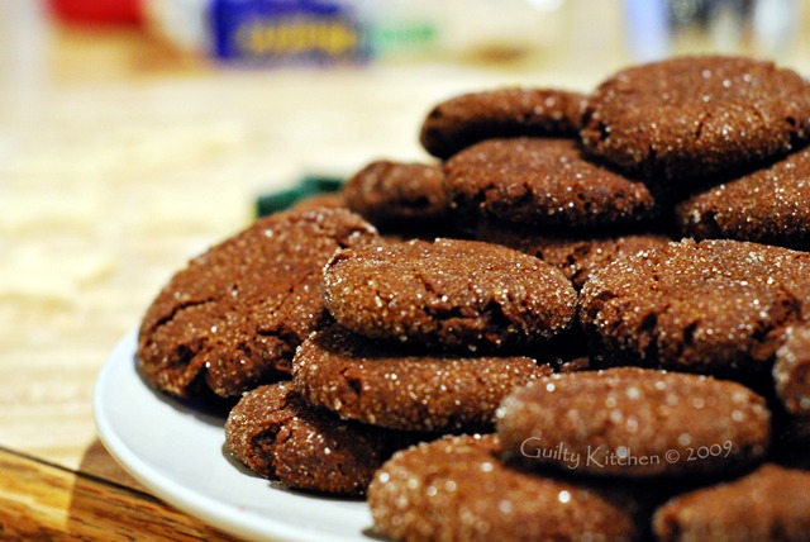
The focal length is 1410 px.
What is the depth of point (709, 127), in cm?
37.6
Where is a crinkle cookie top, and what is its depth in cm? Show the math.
Position in the image: (447, 293)
Edge pixels: (328, 285), (573, 303)
Apparent size = sqrt((573 - 328)**2 + (303 - 285)**2) = 246 px
Actual size ~ 5.9 cm
Distance from the camera = focal length * actual size / apparent size = 1410 * 5.9 / 246 = 33.8 cm
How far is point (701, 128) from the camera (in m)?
0.38
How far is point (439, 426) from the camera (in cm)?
32.5
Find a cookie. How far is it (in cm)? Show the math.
Position in the image: (634, 423)
Edge pixels: (498, 421), (768, 426)
Apparent size = sqrt((768 - 498)**2 + (426 - 421)**2) = 270 px
Actual size ~ 5.7 cm
Distance from the camera = focal length * actual size / apparent size = 1410 * 5.7 / 270 = 29.8 cm
